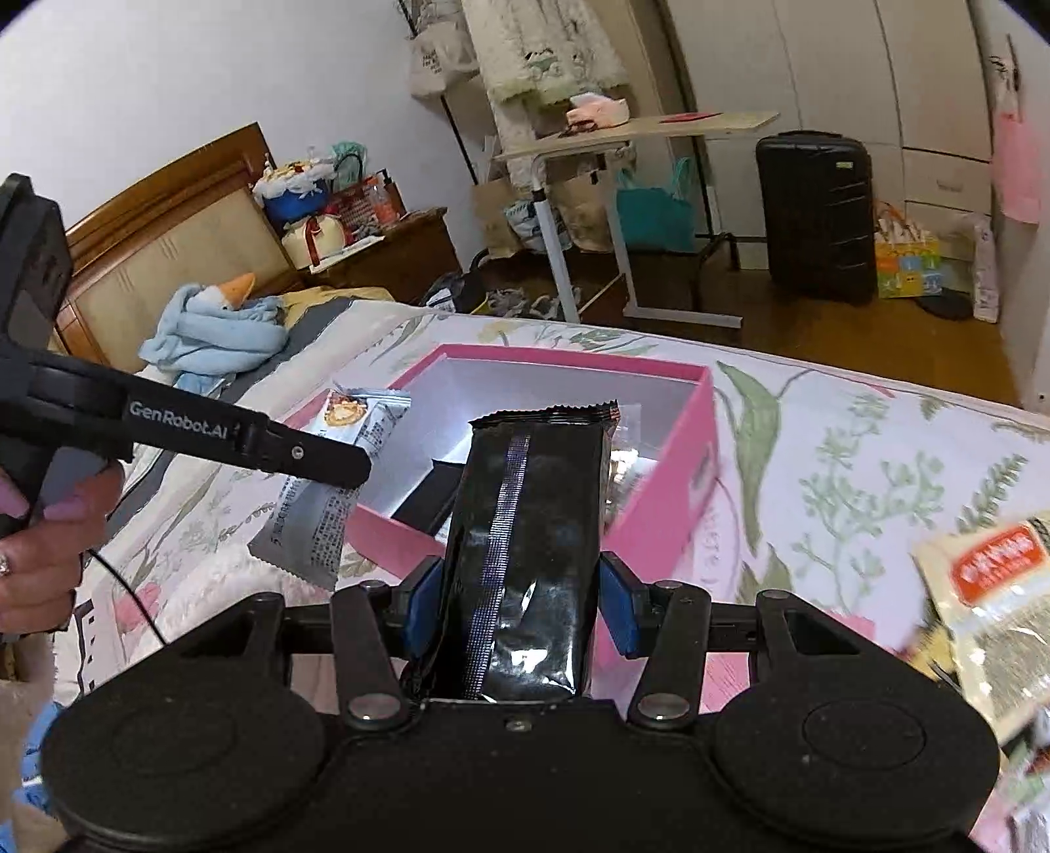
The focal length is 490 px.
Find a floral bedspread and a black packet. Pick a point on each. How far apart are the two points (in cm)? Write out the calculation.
Floral bedspread: pixel (840, 469), depth ~ 33.6 cm
Black packet: pixel (519, 581), depth ~ 13.4 cm
Offset in the image plane ~ 26.2 cm
Depth offset = 33.6 - 13.4 = 20.2 cm
Distance = sqrt(offset in the image plane**2 + depth offset**2) = sqrt(26.2**2 + 20.2**2) = 33.1 cm
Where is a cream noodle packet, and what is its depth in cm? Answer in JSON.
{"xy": [300, 537], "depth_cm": 19.4}
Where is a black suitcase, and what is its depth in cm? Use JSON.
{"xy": [818, 197], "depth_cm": 107.0}
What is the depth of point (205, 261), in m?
1.084
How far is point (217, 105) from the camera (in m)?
0.998
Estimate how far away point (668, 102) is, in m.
1.302
